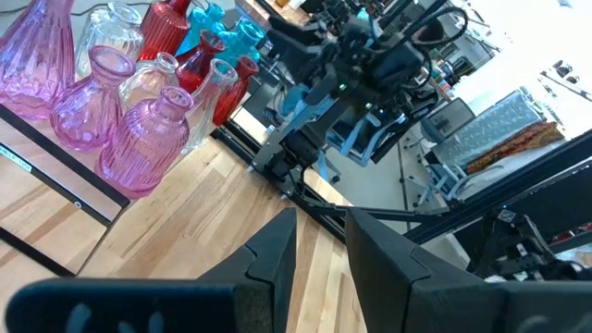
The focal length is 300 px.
(1) If the red vase at column 247, row 68 were pushed straight away from the tall pink ribbed vase at column 35, row 41, which way would it move from the camera's view, right or left?
A: left
B: right
Solution: B
(2) If the tall pink ribbed vase at column 35, row 41 and the red vase at column 247, row 68 exchange spots in this image, where does the red vase at column 247, row 68 sit relative to the tall pink ribbed vase at column 35, row 41, right or left?
A: left
B: right
Solution: A
(3) Would a small move of the gripper to the camera's left take it farther from the smaller pink bottle vase at column 85, row 116?
A: no
B: yes
Solution: A
